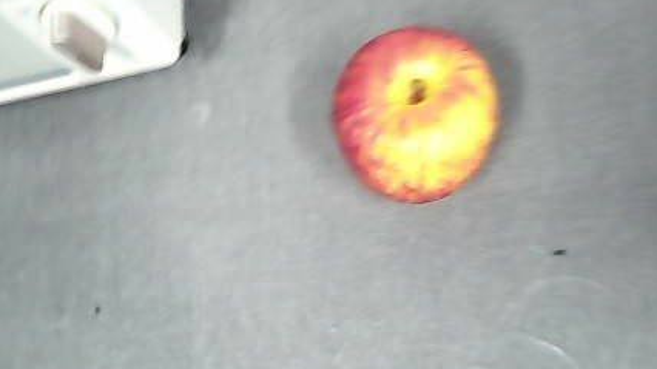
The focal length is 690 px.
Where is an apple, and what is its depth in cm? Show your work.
Location: (417, 115)
Endpoints: (379, 35), (456, 188)
Size in pixels = sqrt((456 - 379)**2 + (188 - 35)**2) = 171 px
Real size ~ 7.7 cm
Distance = focal length * real size / size in pixels = 690 * 7.7 / 171 = 31.1 cm
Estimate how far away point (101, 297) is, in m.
0.401
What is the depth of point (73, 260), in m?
0.413
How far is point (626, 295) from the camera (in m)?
0.314
